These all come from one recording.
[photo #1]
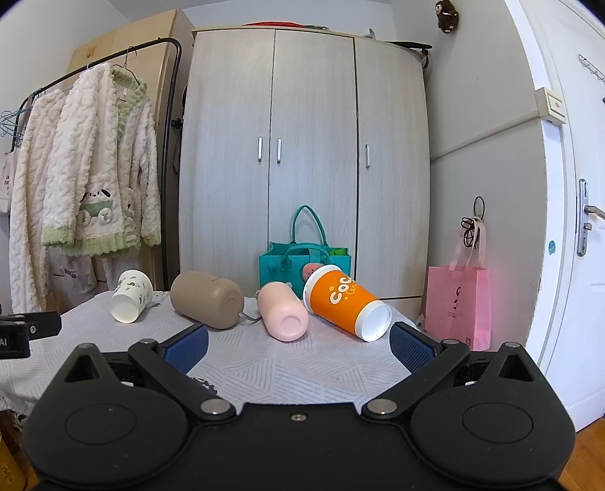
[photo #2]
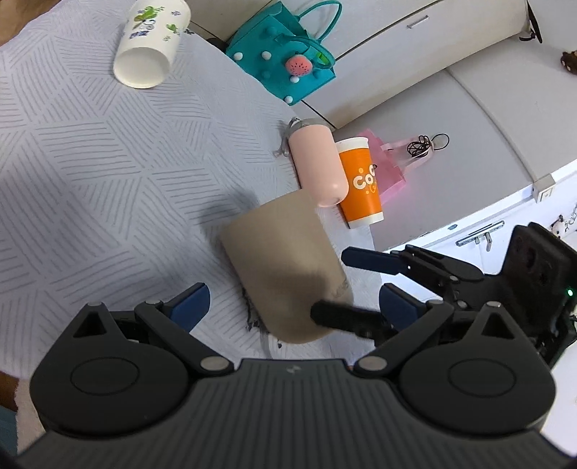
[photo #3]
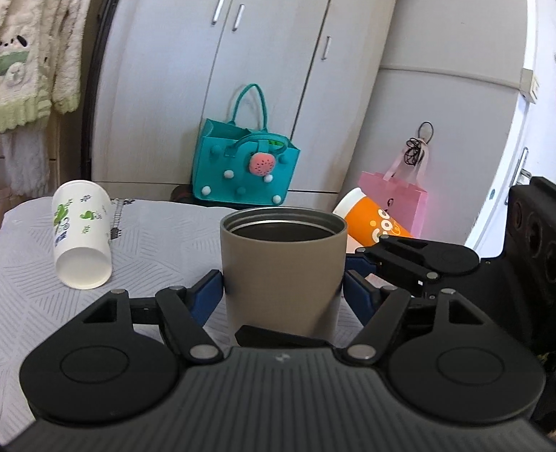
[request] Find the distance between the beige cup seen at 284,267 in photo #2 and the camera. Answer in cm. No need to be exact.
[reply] 17
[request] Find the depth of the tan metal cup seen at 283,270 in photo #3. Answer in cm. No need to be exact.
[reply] 12
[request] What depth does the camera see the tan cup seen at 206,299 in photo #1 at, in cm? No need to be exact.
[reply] 38
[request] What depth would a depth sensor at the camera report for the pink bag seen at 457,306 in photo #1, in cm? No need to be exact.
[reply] 82
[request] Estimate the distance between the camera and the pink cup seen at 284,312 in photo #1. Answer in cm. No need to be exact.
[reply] 36
